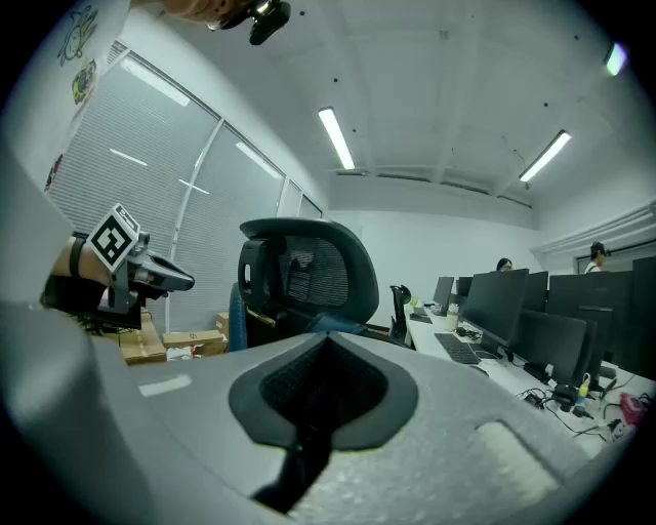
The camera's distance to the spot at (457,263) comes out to 232 centimeters.
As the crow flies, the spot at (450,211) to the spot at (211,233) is 374 centimeters.
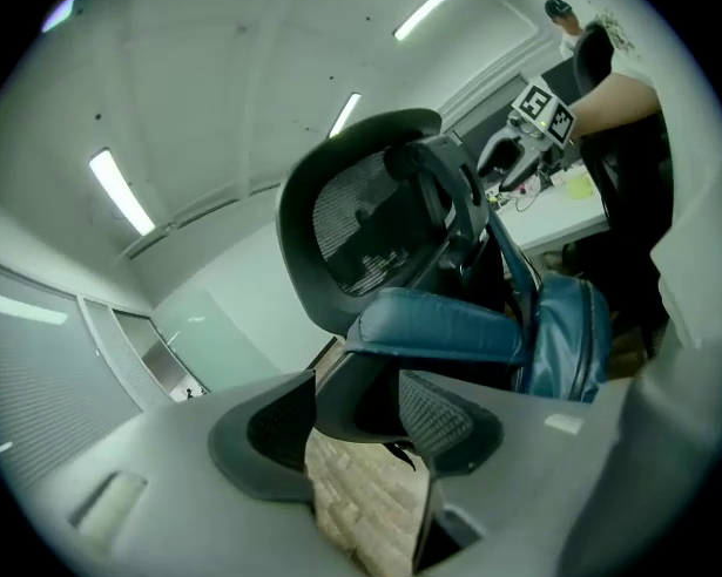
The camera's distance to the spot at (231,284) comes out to 230 centimeters.
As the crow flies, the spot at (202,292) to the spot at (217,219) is 125 centimeters.
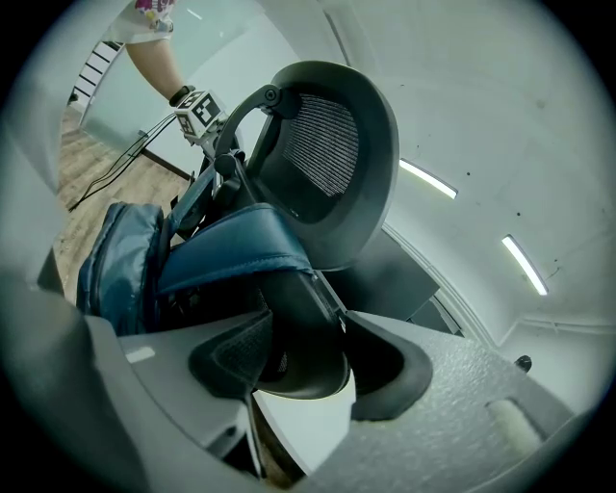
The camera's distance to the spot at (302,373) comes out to 8 centimeters.
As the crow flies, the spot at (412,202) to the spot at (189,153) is 432 centimeters.
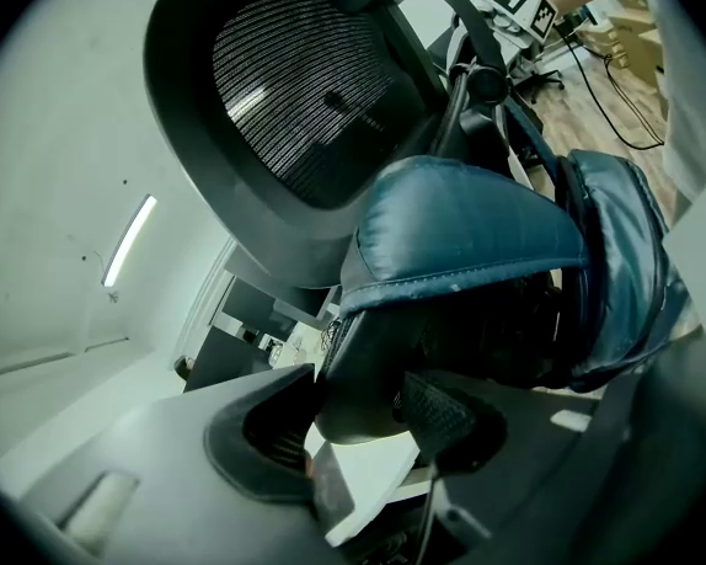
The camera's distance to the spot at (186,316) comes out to 241 centimeters.
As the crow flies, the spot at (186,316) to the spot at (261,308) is 285 centimeters.
